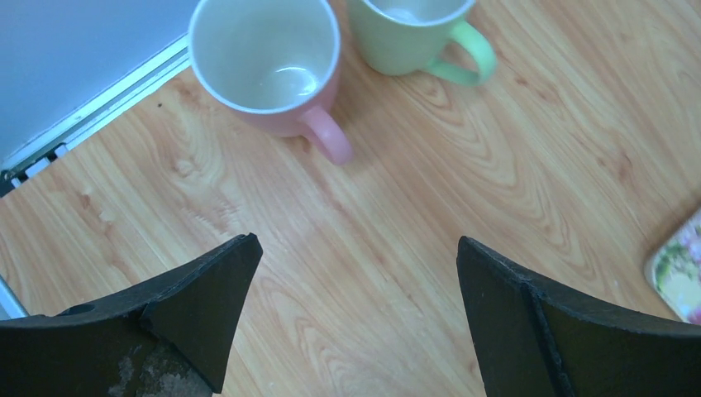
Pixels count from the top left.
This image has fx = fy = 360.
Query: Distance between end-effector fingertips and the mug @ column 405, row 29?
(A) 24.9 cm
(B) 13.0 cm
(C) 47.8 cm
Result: (B) 13.0 cm
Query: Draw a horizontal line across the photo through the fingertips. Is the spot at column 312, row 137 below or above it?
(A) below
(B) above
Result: (B) above
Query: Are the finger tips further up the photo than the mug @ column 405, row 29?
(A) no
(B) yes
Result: (A) no
